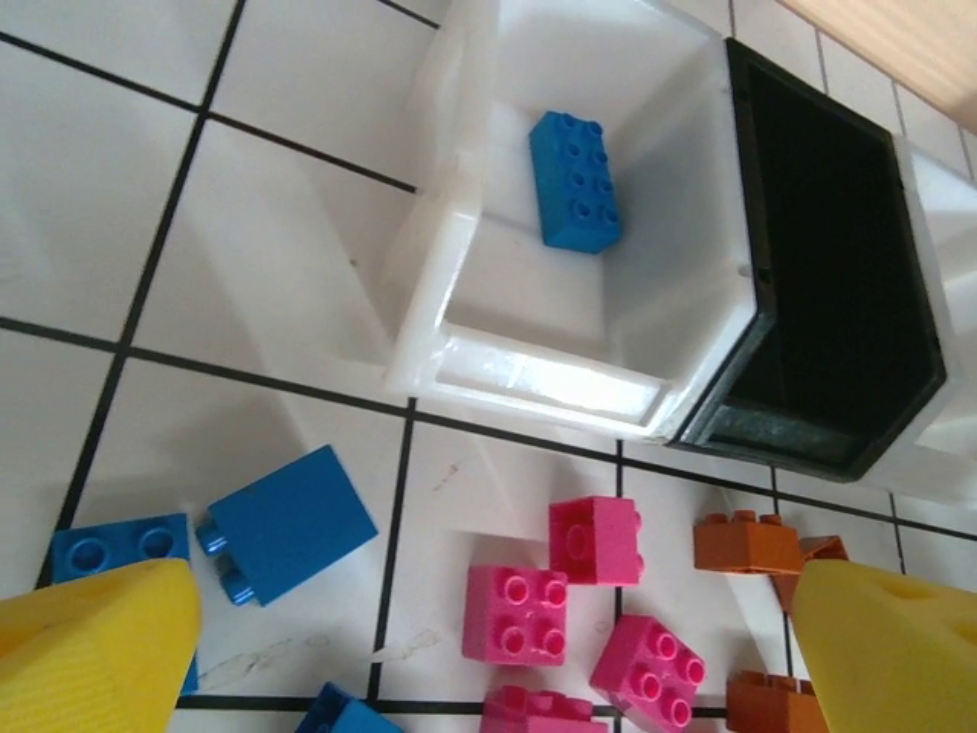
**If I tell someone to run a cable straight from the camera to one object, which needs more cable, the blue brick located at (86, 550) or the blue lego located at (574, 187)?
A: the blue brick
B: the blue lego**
B

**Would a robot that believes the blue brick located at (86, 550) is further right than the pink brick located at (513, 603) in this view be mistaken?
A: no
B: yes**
B

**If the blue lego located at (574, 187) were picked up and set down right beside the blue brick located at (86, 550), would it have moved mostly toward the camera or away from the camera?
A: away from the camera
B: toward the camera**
B

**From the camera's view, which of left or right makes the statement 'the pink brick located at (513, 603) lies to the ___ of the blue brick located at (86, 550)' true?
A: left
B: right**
B

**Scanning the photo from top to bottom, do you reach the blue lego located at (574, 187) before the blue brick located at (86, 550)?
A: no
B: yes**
B

